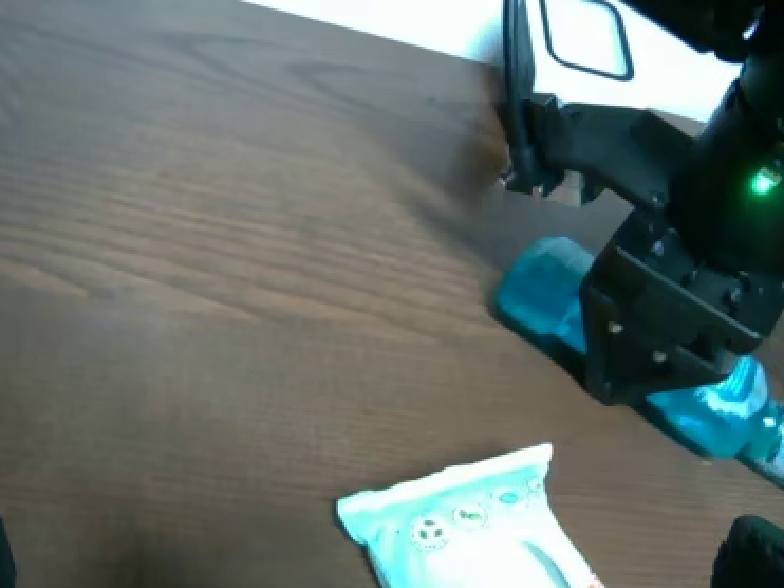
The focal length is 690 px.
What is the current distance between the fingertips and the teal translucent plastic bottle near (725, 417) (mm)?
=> 261 millimetres.
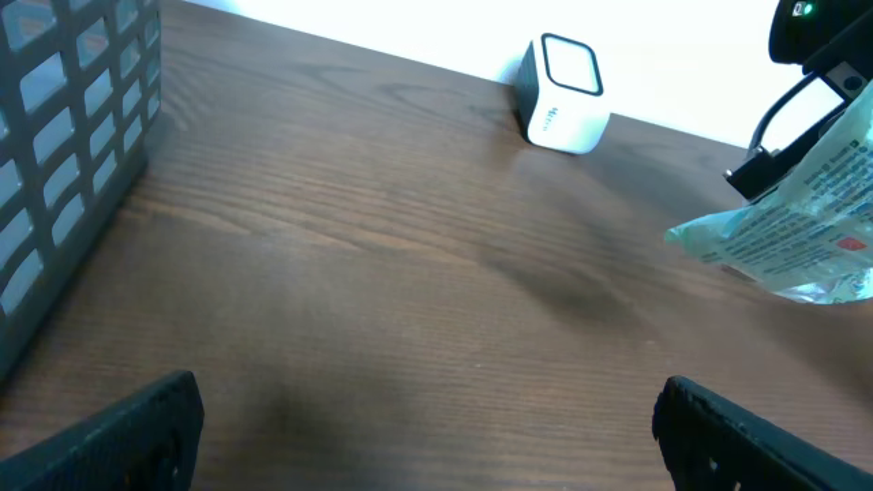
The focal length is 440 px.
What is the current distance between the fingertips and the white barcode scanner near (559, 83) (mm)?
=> 439 millimetres.
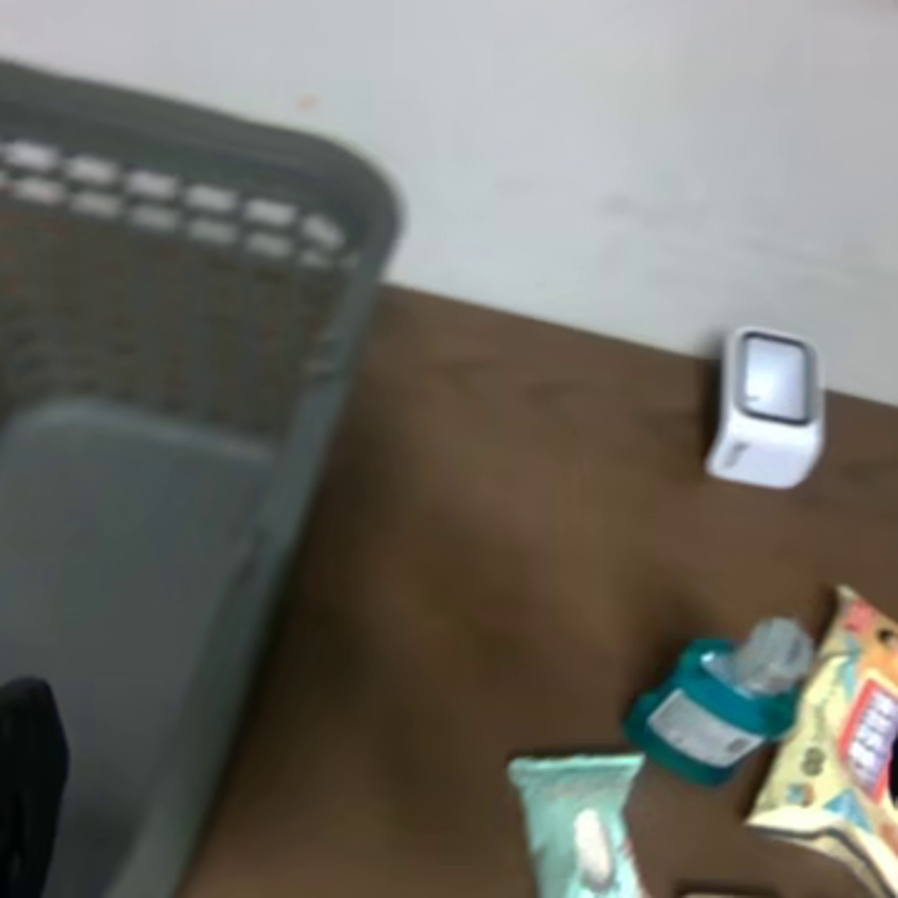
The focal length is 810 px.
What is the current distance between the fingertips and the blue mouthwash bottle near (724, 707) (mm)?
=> 416 millimetres.
